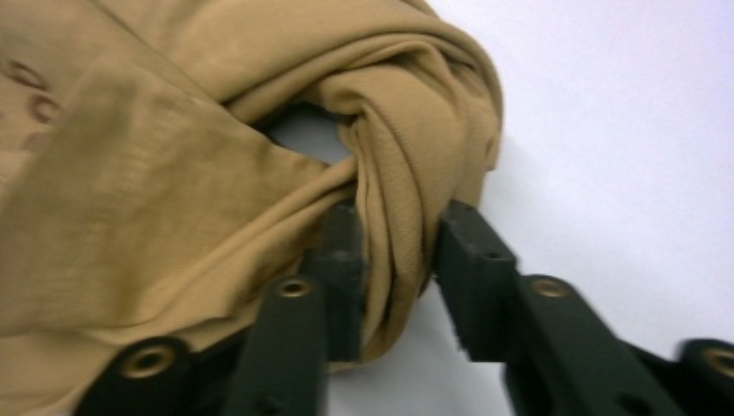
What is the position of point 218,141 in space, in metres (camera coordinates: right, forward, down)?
(-0.045, 0.114, -0.020)

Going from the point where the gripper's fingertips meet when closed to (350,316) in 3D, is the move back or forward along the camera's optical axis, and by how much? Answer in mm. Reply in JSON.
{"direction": "back", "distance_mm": 40}

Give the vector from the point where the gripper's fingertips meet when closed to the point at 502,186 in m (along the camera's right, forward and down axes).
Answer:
(0.043, 0.030, -0.015)

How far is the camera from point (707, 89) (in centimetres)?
16.8

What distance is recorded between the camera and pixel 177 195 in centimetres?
11.1

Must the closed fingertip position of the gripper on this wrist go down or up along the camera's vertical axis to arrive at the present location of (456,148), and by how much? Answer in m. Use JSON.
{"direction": "up", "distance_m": 0.022}

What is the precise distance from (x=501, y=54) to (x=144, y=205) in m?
0.152

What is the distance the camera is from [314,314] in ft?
0.207

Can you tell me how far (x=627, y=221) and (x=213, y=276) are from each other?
146 millimetres

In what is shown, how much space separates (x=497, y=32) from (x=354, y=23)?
0.095 meters

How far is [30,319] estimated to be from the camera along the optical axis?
3.78 inches

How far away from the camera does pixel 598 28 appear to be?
17.6 cm

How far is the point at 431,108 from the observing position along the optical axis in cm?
10.1

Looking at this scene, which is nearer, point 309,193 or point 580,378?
point 580,378

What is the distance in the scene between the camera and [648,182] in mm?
148

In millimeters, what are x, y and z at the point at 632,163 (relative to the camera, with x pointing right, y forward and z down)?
(107, 151, -18)

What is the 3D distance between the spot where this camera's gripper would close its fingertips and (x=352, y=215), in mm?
22

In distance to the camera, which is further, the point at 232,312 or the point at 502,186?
the point at 502,186

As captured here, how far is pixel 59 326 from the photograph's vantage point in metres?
0.097

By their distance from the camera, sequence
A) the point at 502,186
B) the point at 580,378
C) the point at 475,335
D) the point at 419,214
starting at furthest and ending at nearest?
the point at 502,186 > the point at 419,214 > the point at 475,335 > the point at 580,378

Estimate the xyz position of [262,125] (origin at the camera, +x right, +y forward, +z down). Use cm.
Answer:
(-3.8, 13.7, -3.0)

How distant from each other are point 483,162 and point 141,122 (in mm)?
101

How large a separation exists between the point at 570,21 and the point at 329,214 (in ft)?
0.524

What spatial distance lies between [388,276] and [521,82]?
0.116 metres

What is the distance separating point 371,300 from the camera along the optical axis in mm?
90

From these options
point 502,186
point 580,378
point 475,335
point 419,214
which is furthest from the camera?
point 502,186

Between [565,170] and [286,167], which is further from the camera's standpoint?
[565,170]
